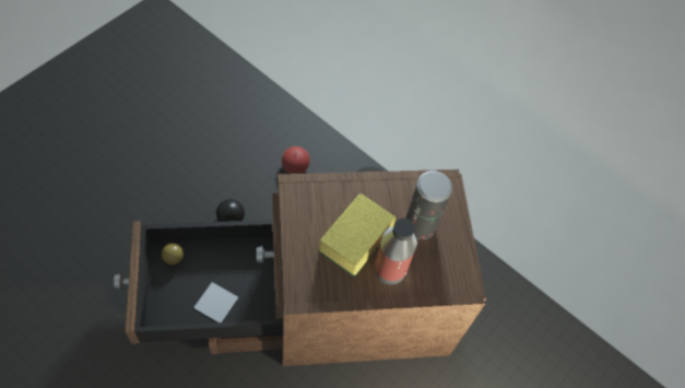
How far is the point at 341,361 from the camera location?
1314mm

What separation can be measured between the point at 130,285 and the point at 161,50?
2.197 ft

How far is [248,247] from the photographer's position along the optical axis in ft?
4.289

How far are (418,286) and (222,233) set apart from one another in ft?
1.272

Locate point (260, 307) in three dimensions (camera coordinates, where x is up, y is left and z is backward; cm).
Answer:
(-19.9, 14.3, -125.2)

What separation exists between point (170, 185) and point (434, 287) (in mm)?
634

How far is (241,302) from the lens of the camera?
1255mm

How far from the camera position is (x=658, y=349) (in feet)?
6.714

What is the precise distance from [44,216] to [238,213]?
15.19 inches

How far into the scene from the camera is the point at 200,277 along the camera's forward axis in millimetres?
1272

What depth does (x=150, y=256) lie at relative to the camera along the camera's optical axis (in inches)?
50.54

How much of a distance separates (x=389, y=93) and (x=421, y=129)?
6.94 inches

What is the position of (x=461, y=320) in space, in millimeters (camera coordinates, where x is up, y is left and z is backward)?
(-208, -196, -1172)

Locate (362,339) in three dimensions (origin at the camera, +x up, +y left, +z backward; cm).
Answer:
(-24.6, -3.3, -121.2)

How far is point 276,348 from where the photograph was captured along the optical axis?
51.14 inches

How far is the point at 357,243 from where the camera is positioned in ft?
3.618

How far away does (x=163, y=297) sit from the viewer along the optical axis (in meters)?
1.247

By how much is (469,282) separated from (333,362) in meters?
0.333
